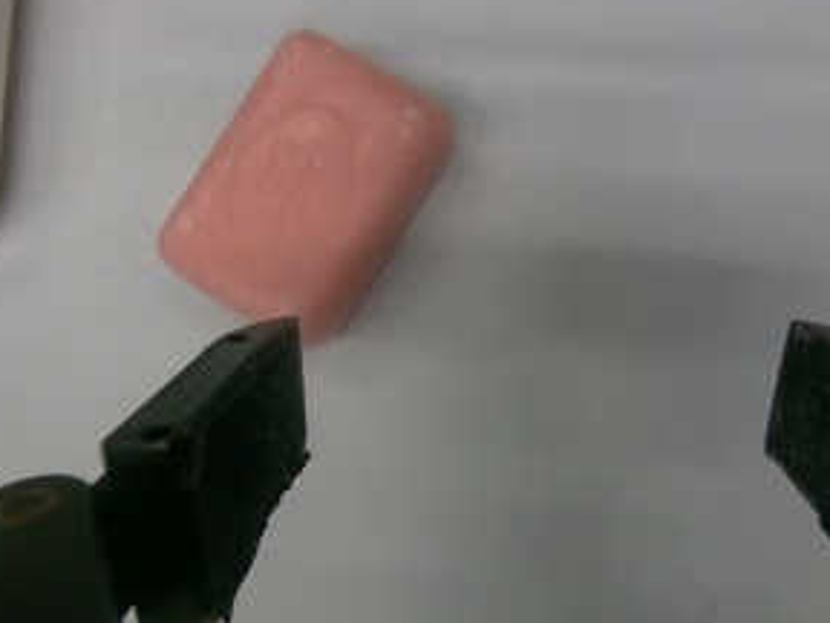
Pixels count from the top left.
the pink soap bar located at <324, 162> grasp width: 0.05 meters
